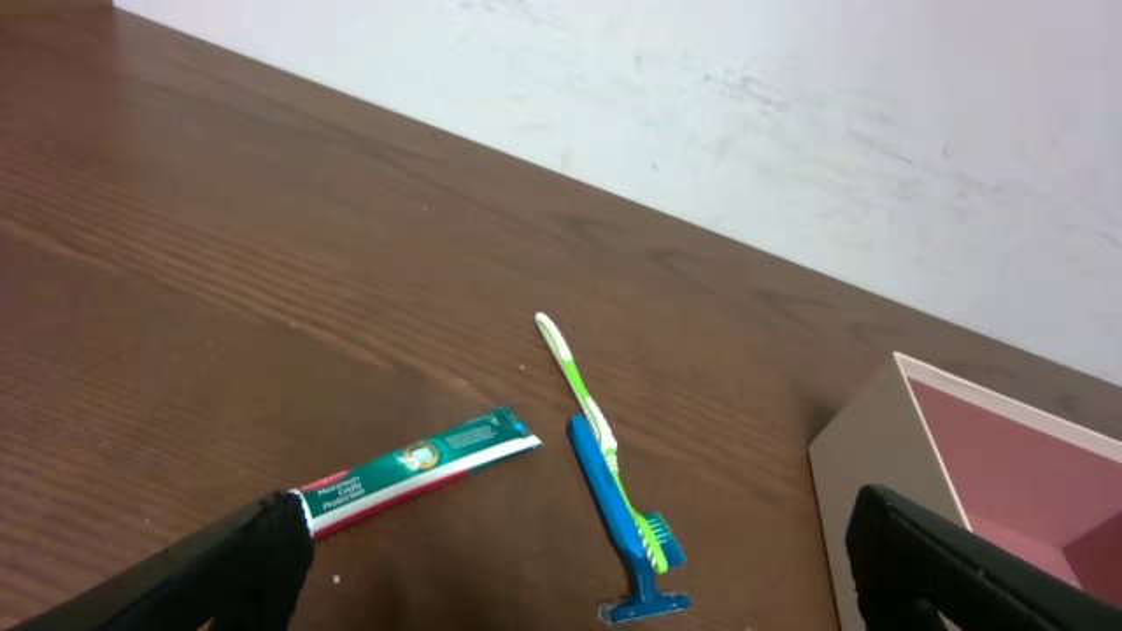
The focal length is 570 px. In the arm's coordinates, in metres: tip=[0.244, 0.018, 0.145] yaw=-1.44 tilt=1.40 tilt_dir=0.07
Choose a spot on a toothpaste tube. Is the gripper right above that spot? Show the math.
Toothpaste tube: pixel (414, 470)
Where the gripper would land: below the image
Offset right in the image: about -0.023 m
Offset up in the image: about 0.107 m
Image right, in the arm's axes = (cos(yaw), sin(yaw)) = (cos(-1.44), sin(-1.44)) = (0.130, -0.991)
Image up, in the arm's axes = (-sin(yaw), cos(yaw)) = (0.991, 0.130)
Move = offset right * image right + offset up * image up = -0.023 * (0.130, -0.991) + 0.107 * (0.991, 0.130) = (0.103, 0.037) m
New position = tip + move = (0.244, 0.018) + (0.103, 0.037) = (0.347, 0.055) m
Length of the move = sqrt(0.103^2 + 0.037^2) = 0.109 m
Lined up (within 0.02 m)? 0.109 >= 0.02, so no
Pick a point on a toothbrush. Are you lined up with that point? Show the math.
Toothbrush: pixel (660, 544)
Where the gripper would land: below the image
Offset right in the image: about 0.098 m
Offset up in the image: about 0.099 m
Image right, in the arm's axes = (cos(yaw), sin(yaw)) = (cos(-1.44), sin(-1.44)) = (0.130, -0.991)
Image up, in the arm's axes = (-sin(yaw), cos(yaw)) = (0.991, 0.130)
Move = offset right * image right + offset up * image up = 0.098 * (0.130, -0.991) + 0.099 * (0.991, 0.130) = (0.111, -0.084) m
New position = tip + move = (0.244, 0.018) + (0.111, -0.084) = (0.355, -0.066) m
Length of the move = sqrt(0.111^2 + (-0.084)^2) = 0.139 m
Lined up (within 0.02 m)? 0.139 >= 0.02, so no
